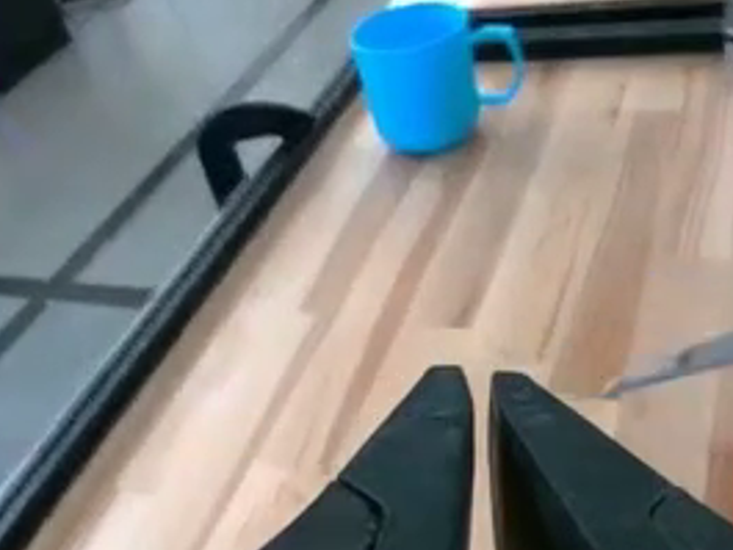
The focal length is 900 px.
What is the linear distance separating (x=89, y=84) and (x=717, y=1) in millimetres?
3003

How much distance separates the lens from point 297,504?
17.38 inches

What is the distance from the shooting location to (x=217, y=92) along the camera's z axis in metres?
3.037

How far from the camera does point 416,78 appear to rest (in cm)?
63.0

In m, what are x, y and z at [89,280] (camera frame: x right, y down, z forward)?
(-0.699, 0.014, 2.310)

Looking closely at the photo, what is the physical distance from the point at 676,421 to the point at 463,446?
14.63 inches

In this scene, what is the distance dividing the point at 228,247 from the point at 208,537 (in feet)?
0.768

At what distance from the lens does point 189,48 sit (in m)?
3.425

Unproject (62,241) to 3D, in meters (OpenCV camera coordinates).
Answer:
(-0.834, -0.092, 2.503)

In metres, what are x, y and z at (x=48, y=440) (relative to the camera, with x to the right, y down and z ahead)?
(-0.174, 0.091, 0.500)

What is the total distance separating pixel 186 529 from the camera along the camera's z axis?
446 mm

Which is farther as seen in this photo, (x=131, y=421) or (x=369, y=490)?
(x=131, y=421)

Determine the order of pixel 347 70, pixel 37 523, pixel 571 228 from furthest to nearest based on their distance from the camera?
pixel 347 70, pixel 571 228, pixel 37 523

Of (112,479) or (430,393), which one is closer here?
(430,393)

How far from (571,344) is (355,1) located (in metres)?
3.125

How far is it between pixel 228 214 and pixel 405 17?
0.198 meters

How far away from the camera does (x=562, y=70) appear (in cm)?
72.6

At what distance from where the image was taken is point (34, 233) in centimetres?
257.1

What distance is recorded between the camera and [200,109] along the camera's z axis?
2.972 meters

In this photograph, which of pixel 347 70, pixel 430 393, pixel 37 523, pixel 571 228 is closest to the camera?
pixel 430 393

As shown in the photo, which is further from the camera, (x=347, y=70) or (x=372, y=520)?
(x=347, y=70)

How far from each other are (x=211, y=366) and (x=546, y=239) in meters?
0.219

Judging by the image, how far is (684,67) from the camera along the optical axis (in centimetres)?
68.3
